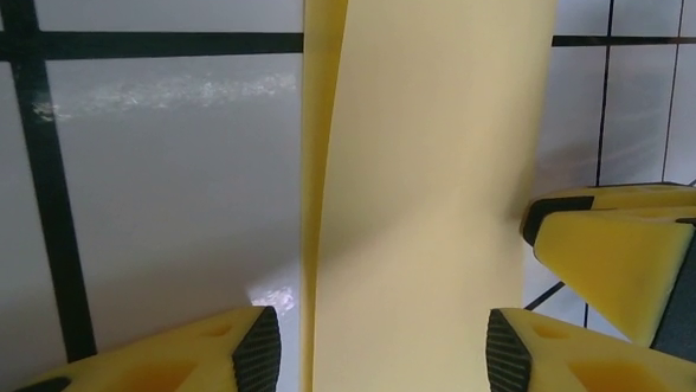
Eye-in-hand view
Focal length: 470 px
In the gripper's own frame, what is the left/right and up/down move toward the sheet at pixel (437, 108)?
14 mm right, 29 mm up
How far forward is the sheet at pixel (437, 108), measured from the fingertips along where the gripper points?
Around 48 mm
